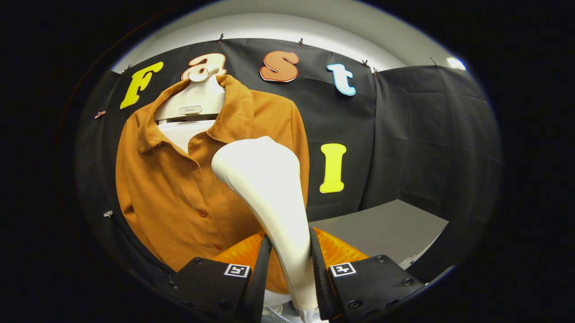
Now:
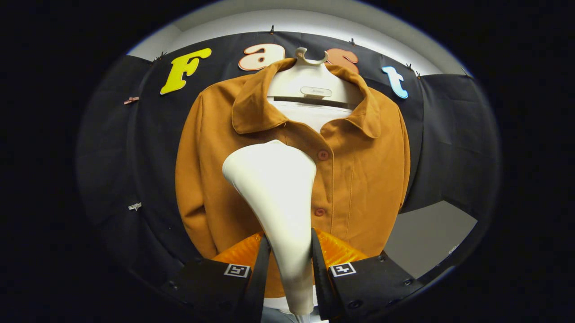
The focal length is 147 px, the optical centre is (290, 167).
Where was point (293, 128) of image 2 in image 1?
[167, 145]
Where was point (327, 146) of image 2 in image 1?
[190, 158]
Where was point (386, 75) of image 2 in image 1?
[331, 73]
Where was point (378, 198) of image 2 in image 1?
hidden
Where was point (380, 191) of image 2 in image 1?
hidden
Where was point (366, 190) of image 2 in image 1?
hidden
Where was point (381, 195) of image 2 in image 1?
hidden
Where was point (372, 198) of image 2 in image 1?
hidden
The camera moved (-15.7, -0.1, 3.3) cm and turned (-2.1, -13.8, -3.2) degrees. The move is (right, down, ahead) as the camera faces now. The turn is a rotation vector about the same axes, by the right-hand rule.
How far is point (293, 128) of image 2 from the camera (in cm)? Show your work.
Match in image 1: (167, 145)
Lens distortion: too large to triangulate
Estimated depth ≈ 18.7 cm
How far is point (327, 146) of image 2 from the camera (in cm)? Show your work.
Match in image 1: (190, 158)
Lens distortion: too large to triangulate
Estimated depth ≈ 19.0 cm
